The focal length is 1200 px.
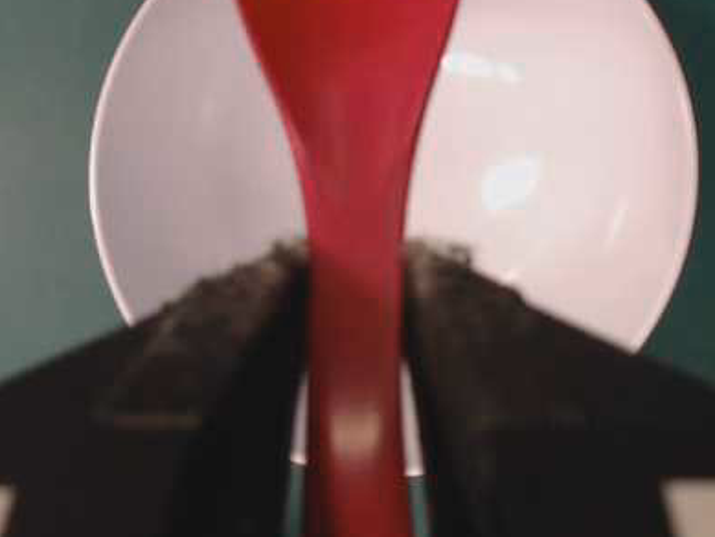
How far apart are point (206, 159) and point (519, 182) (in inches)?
3.58

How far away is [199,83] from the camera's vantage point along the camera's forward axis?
336mm

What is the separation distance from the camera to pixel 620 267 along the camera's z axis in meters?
0.31

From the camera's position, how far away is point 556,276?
1.092ft

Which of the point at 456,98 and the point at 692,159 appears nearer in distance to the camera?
the point at 692,159

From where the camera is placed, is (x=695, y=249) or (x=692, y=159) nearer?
(x=692, y=159)

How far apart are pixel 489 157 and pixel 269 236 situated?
2.73 inches

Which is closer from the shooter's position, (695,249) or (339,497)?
(339,497)

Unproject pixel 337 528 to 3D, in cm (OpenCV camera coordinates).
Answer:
(-0.3, 3.4, 15.6)

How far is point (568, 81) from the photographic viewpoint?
336 millimetres

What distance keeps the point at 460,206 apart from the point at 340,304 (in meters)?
0.19

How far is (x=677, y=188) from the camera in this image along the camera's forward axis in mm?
293

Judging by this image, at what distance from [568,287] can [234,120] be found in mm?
108

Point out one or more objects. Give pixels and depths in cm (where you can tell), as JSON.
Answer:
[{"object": "white bowl", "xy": [563, 137], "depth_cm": 34.0}, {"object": "spoon", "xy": [346, 45]}]

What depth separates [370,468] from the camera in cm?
15.7

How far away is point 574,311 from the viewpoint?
0.32 metres

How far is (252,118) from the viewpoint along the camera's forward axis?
352mm

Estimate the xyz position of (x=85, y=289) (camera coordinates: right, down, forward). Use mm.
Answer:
(-85, 7, 374)
